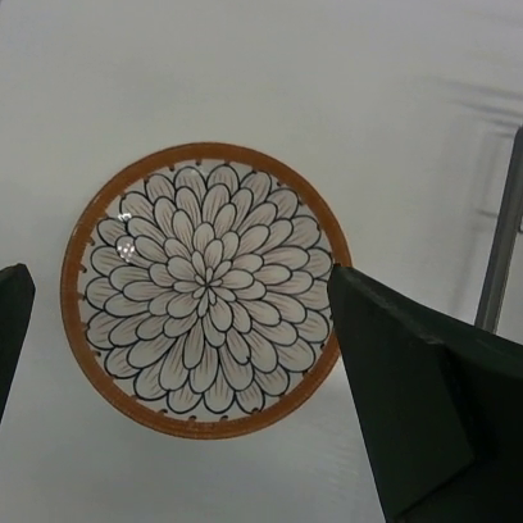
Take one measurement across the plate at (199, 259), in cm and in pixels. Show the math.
Real size: about 20.5 cm
Edge pixels: (183, 435), (223, 143)
Size in pixels = sqrt((223 - 183)^2 + (435 - 143)^2) = 295 px
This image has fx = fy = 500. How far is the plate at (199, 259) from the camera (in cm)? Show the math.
Distance = focal length * real size / size in pixels = 500 * 20.5 / 295 = 34.7 cm
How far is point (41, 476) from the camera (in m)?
0.364
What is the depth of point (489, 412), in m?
0.068
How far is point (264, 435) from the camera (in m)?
0.346
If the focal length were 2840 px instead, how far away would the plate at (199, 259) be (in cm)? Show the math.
Distance = focal length * real size / size in pixels = 2840 * 20.5 / 295 = 197.4 cm
